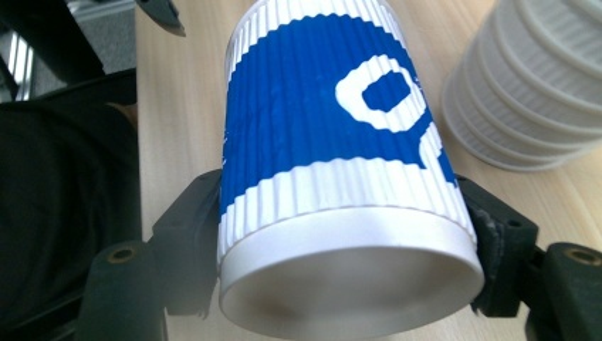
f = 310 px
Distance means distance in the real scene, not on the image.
[INFO] the spot at pixel (584, 213) ↔ the spot at pixel (555, 327) distance: 138 millimetres
[INFO] the spot at pixel (36, 64) distance from viewpoint: 994 millimetres
[INFO] Euclidean distance the spot at pixel (36, 64) to the spot at pixel (418, 36): 1252 millimetres
[INFO] more remote of the spot at pixel (338, 47) and the spot at pixel (584, 213): the spot at pixel (584, 213)
[INFO] the spot at pixel (432, 283) depth: 63 millimetres
[INFO] nearer item, the spot at pixel (418, 36) vs the spot at pixel (381, 97): the spot at pixel (381, 97)
[INFO] the spot at pixel (555, 327) camera depth: 57 millimetres
